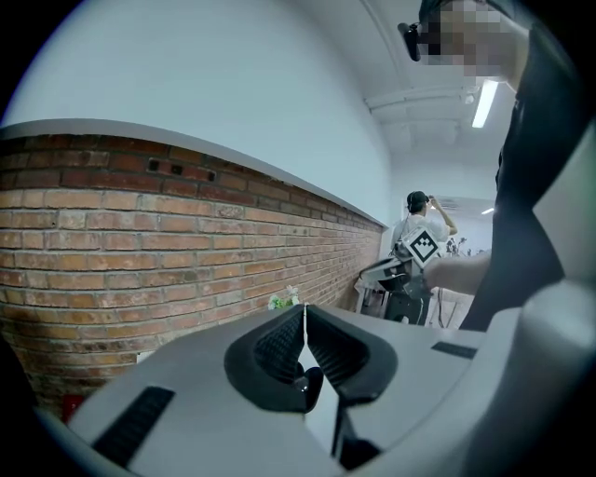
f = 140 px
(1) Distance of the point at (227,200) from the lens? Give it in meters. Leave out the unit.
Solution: 0.487
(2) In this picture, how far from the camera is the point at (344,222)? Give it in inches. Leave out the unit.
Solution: 48.2
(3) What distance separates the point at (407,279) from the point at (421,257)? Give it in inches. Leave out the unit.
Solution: 2.5
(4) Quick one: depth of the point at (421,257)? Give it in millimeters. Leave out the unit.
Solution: 240
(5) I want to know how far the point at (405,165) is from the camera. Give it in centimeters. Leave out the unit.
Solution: 234.9
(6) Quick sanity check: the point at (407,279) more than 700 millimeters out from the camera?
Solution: No.
